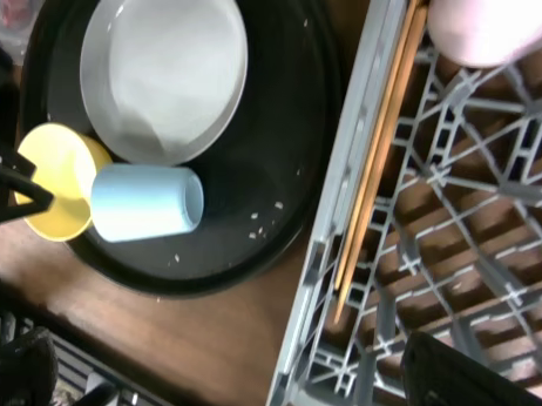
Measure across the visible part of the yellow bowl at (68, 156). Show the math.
Actual size ≈ 11.8 cm
Edges: (38, 233), (72, 131)
Size in pixels = √((72 − 38)² + (233 − 131)²) = 108 px
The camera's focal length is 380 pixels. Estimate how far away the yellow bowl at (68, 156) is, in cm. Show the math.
Distance from the camera = focal length × actual size ÷ size in pixels = 380 × 11.8 ÷ 108 = 41.5 cm
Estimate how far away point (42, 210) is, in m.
0.280
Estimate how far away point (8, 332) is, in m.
0.499
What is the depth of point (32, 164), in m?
0.299
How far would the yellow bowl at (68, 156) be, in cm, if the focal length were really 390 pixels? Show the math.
Distance from the camera = focal length × actual size ÷ size in pixels = 390 × 11.8 ÷ 108 = 42.6 cm
